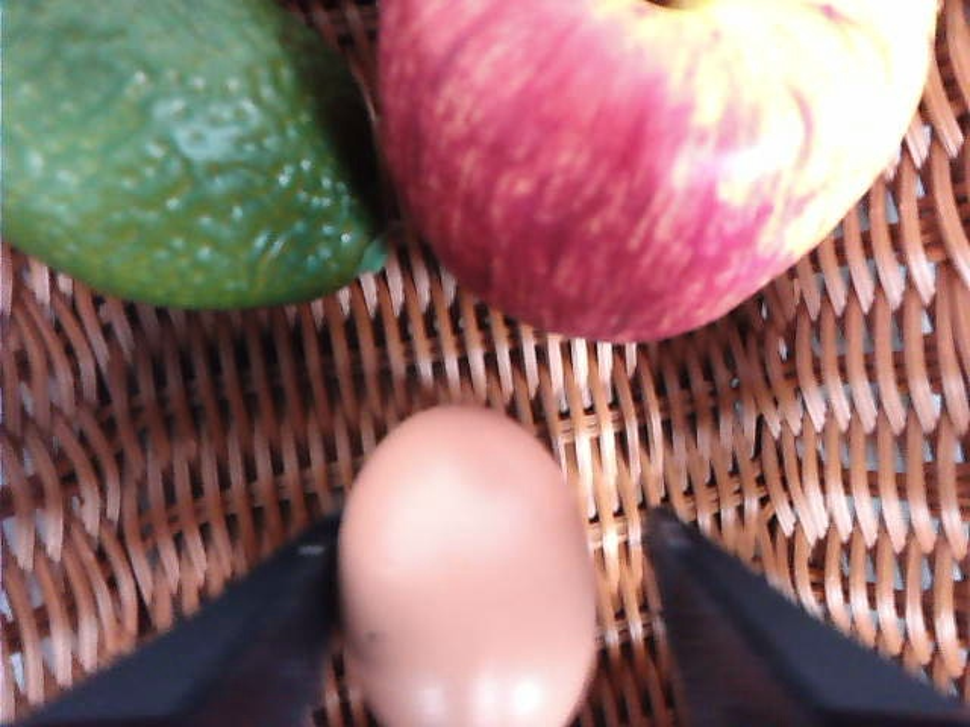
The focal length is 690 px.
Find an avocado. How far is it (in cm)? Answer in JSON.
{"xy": [190, 165], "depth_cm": 8.8}
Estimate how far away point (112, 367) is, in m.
0.13
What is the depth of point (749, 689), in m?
0.08
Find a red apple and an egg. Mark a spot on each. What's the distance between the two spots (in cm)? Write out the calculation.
Red apple: at (614, 165), depth ≈ 7.2 cm
Egg: at (470, 586), depth ≈ 9.9 cm
Difference in the image plane ≈ 5.5 cm
Depth difference = 9.9 - 7.2 = 2.7 cm
Straight-line distance = sqrt(difference in the image plane^2 + depth difference^2) = sqrt(5.5^2 + 2.7^2) = 6.1 cm
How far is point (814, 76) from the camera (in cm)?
7.1
